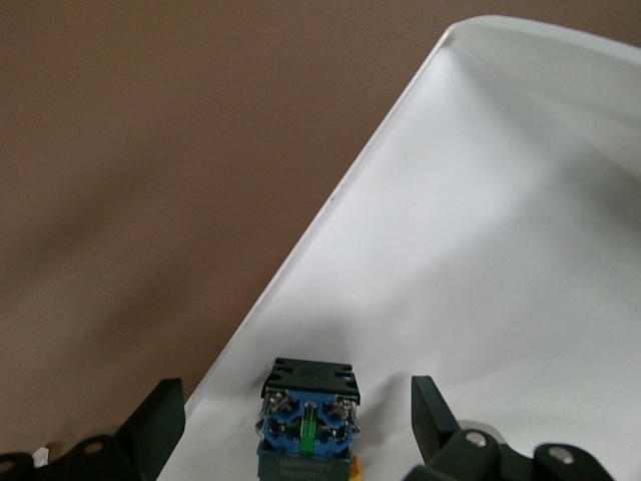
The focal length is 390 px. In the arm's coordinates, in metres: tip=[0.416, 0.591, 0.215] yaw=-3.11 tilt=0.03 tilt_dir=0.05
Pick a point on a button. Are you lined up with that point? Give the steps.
Button: pixel (307, 421)
Going straight down, the gripper lands at: (297, 383)
Offset right in the picture ≈ 0.005 m
Offset up in the picture ≈ -0.005 m
Picture right, in the arm's axes = (cos(yaw), sin(yaw)) = (cos(-3.11), sin(-3.11)) = (-1.000, -0.032)
Picture up, in the arm's axes = (-sin(yaw), cos(yaw)) = (0.032, -1.000)
Move = offset right * picture right + offset up * picture up = 0.005 * (-1.000, -0.032) + (-0.005) * (0.032, -1.000) = (-0.005, 0.005) m
New position = tip + move = (0.416, 0.591) + (-0.005, 0.005) = (0.411, 0.596) m
Length of the move = sqrt((-0.005)^2 + 0.005^2) = 0.007 m
Lined up (within 0.02 m)? 0.007 < 0.02, so yes
